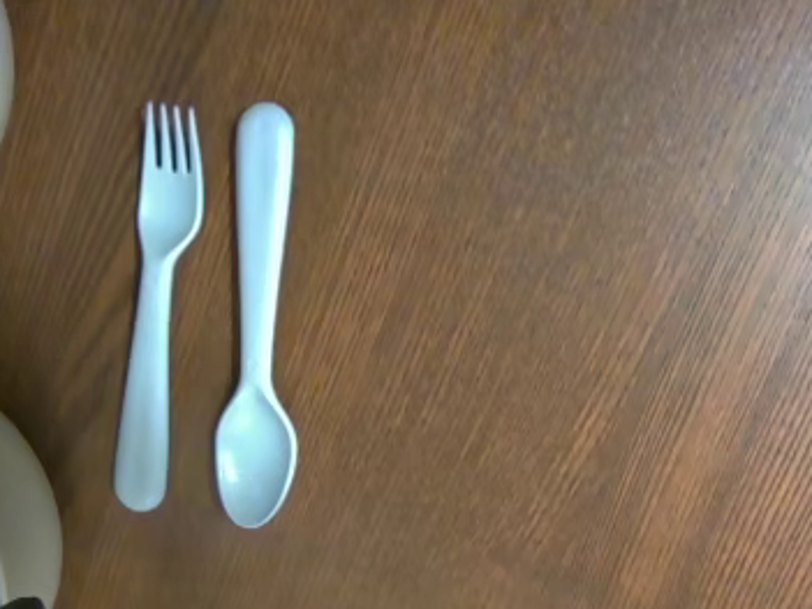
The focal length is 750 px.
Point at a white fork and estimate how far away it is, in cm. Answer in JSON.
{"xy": [158, 299], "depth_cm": 29.2}
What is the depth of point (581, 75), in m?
0.267
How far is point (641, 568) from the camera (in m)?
0.292
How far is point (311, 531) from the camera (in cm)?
30.7
